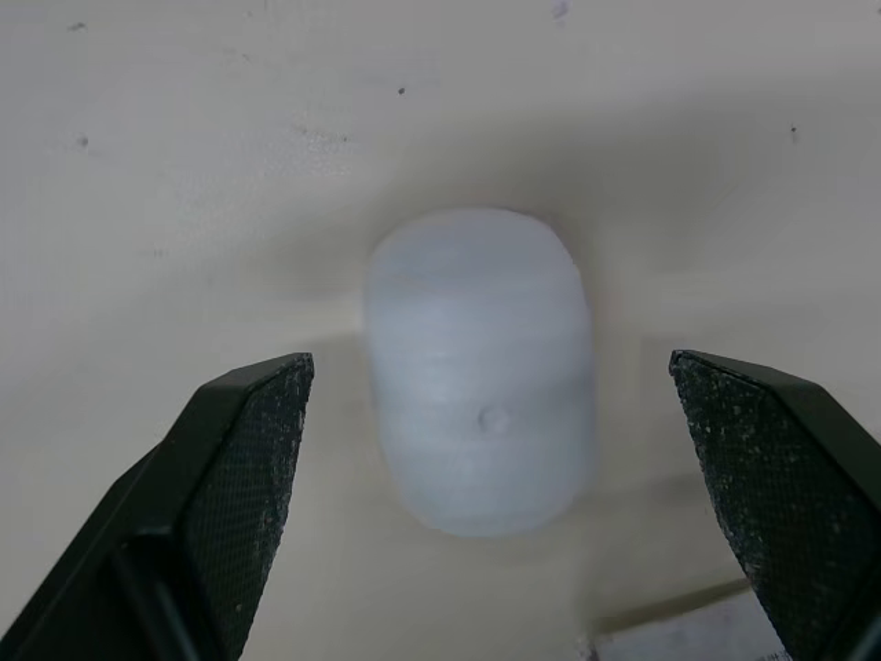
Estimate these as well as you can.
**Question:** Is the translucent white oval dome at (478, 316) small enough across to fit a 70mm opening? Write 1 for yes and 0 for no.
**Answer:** 1

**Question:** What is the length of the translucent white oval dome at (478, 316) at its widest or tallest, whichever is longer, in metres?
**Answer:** From one end to the other, the translucent white oval dome at (478, 316) is roughly 0.058m.

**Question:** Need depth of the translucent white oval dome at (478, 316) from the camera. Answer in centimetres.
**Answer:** The camera is separated from the translucent white oval dome at (478, 316) by 8.8cm.

